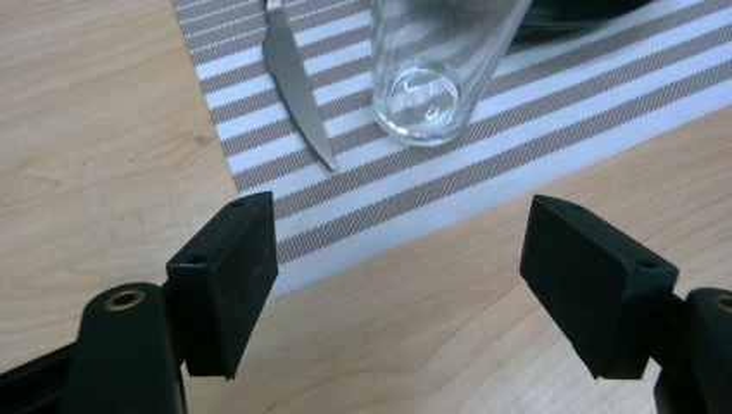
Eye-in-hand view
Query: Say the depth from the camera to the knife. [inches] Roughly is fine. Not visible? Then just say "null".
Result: 9 inches
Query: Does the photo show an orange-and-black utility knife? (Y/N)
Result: N
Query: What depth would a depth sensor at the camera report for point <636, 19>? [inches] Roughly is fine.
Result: 9 inches
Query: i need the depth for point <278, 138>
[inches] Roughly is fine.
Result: 8 inches
